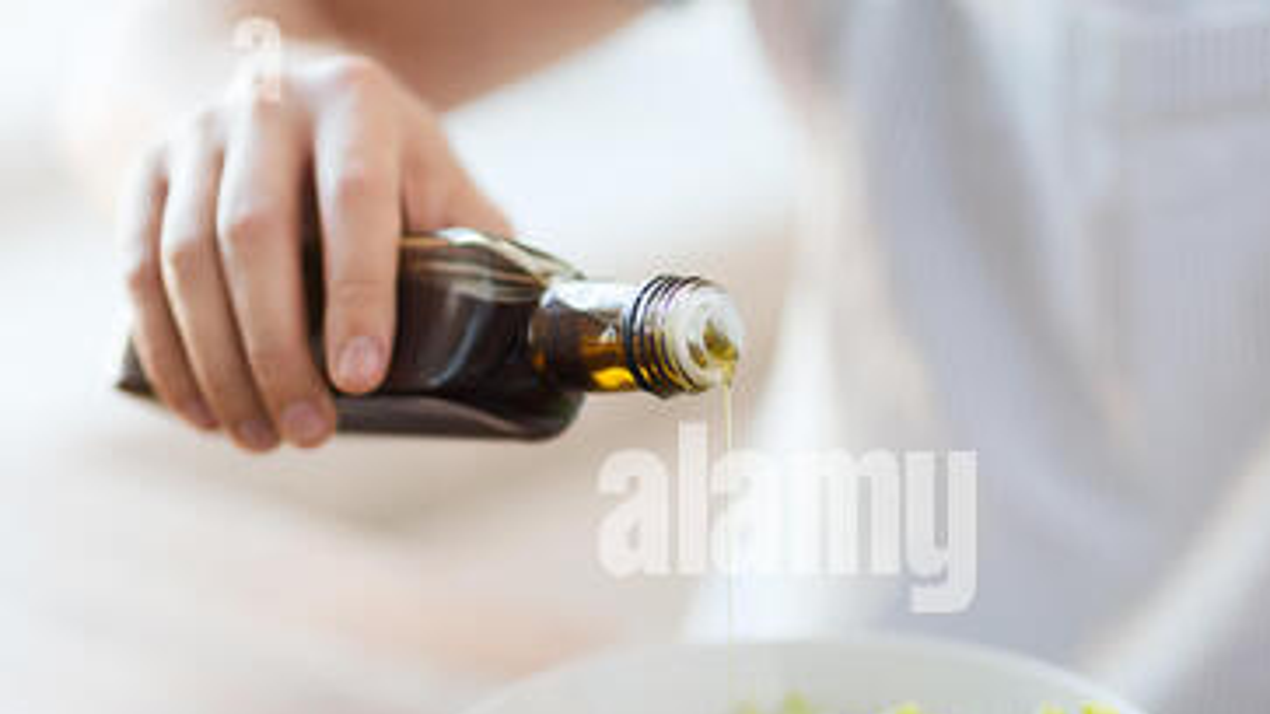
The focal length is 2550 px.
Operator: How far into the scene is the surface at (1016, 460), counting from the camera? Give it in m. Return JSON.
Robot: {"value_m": 0.972}
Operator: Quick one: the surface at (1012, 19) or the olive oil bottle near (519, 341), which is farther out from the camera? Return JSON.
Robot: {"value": "surface at (1012, 19)"}
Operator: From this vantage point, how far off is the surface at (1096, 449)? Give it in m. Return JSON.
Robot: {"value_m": 0.969}
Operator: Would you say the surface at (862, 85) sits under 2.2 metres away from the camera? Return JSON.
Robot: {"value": true}
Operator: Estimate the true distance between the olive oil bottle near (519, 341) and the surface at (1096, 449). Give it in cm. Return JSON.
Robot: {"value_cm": 31.2}
